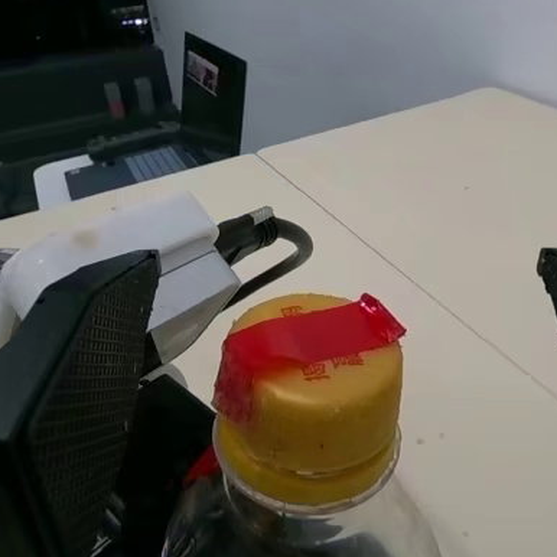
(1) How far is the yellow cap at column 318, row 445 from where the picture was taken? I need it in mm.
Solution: 82 mm.
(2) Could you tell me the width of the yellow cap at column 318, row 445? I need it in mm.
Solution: 29 mm.
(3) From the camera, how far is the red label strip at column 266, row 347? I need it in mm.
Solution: 88 mm.
